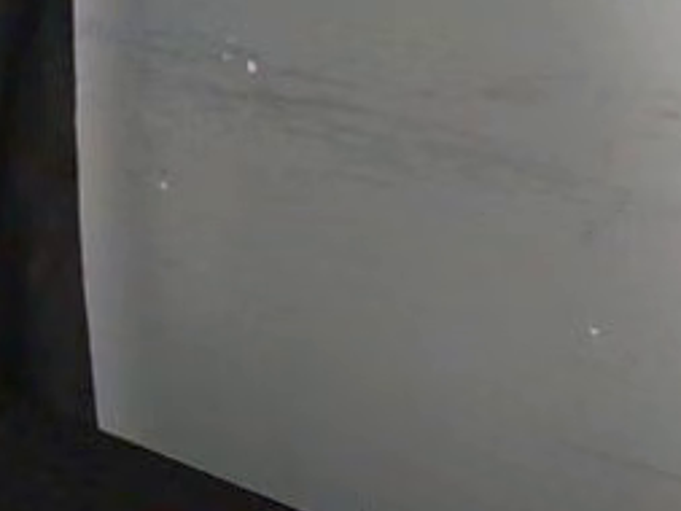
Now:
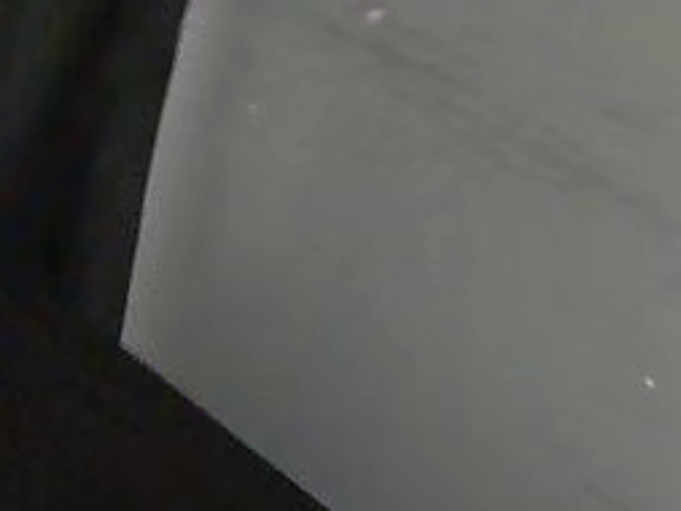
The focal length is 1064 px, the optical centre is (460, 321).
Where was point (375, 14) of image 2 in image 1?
[252, 66]
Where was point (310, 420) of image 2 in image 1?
[297, 461]
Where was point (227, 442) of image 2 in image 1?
[199, 478]
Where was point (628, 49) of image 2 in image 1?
[487, 29]
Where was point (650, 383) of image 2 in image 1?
[594, 330]
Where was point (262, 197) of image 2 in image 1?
[195, 264]
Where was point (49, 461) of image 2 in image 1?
out of view
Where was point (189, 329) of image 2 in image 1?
[162, 408]
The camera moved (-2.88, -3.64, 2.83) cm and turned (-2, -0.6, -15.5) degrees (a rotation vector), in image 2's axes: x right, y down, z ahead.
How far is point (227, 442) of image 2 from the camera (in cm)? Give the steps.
In image 1: (199, 478)
Lens distortion: small
With the camera's turn undone = (199, 478) rotated by (2, 0.6, 15.5) degrees = (184, 367)
Shift in y = 367 - 442 = -75 px
Pixels from centre = 367 - 321 = 46 px
Depth = (focal length · move down - pixels from centre · move ahead) / shift = (1064 · (-3.64) - 46 · 2.83) / (-75) = (-3872.96 - 130.18) / (-75) = -4003.14 / (-75) = 53.4 cm
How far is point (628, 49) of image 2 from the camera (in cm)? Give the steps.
In image 1: (487, 29)
Lens distortion: small
With the camera's turn undone = (487, 29) rotated by (2, 0.6, 15.5) degrees = (581, 9)
Shift in x = 581 - 628 = -47 px
Pixels from centre = 581 - 460 = 121 px
Depth = (focal length · move right - pixels from centre · move ahead) / shift = (1064 · (-2.88) - 121 · 2.83) / (-47) = (-3064.32 - 342.43) / (-47) = -3406.75 / (-47) = 72.5 cm
